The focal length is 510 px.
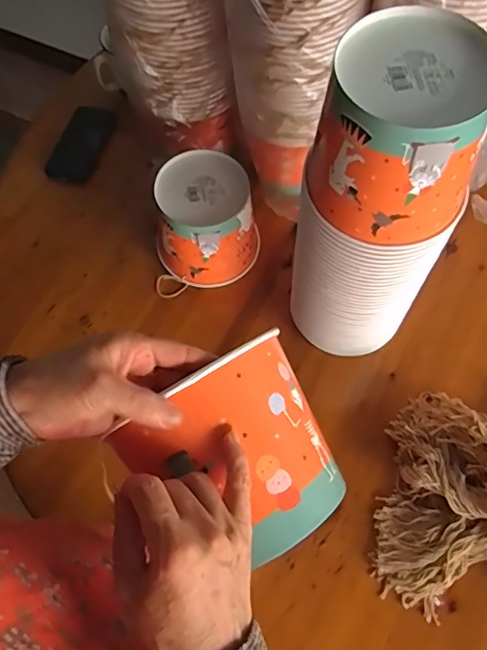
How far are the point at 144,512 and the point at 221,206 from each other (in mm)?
512

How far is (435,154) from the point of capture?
39.3 centimetres

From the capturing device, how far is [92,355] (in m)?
0.32

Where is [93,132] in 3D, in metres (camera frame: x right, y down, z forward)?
(-0.270, -0.347, 0.943)

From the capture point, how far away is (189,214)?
72.0 centimetres

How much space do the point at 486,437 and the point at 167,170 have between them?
21.32 inches

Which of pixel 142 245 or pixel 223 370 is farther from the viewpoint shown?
pixel 142 245

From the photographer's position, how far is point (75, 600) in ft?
1.03

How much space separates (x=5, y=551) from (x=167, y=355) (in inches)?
5.96

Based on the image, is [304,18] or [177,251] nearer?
[304,18]

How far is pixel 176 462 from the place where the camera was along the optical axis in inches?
13.41

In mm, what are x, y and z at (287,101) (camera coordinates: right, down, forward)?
(57, -287, 668)

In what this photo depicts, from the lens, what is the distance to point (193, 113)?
0.76 meters

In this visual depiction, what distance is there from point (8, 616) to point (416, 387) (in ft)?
1.91

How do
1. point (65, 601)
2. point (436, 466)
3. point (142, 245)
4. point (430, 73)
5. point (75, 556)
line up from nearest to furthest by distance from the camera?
point (65, 601) → point (75, 556) → point (430, 73) → point (436, 466) → point (142, 245)

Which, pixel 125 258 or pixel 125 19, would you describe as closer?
pixel 125 19

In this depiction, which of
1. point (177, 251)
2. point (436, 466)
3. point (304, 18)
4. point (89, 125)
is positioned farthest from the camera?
point (89, 125)

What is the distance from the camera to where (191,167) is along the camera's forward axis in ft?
2.37

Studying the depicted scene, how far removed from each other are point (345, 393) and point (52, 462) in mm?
417

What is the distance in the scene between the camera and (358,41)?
41.3cm

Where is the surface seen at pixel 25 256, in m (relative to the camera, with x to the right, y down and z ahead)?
(-0.353, -0.110, 0.843)

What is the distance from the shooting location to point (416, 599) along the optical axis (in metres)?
0.60
